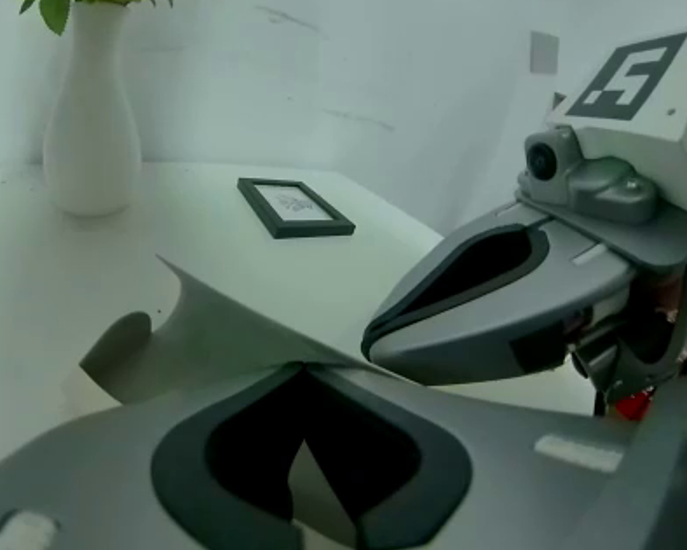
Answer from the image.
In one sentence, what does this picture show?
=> Two grey robot grippers work above a white table with a curled grey sheet, a picture frame and a vase on it.
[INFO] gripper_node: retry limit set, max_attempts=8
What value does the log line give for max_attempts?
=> 8 attempts
Could you estimate how far the slim white vase located at column 91, row 131 is from the camera?
=> Looking through the camera, the slim white vase located at column 91, row 131 is about 14.3 centimetres away.
How far from the camera would you say pixel column 314, row 109 is?
=> Pixel column 314, row 109 appears at a camera distance of 47.8 centimetres.
What's the distance to pixel column 297, row 280 from the camera position?
=> Along the camera's viewing axis, pixel column 297, row 280 is 23.2 centimetres out.
Check the photo: how much farther is pixel column 508, row 95 than pixel column 250, row 309?
=> The depth offset of pixel column 508, row 95 relative to pixel column 250, row 309 is 82.5 centimetres.
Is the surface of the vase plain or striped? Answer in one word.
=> Plain
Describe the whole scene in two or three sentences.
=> A white table stands against a pale wall with grey marks, holding a white vase with green leaves and a dark picture frame lying flat. In the foreground, a grey gripper is next to a thin, curved grey sheet of material. Another grey gripper with a small camera and a black-and-white square marker on top reaches in from the right.
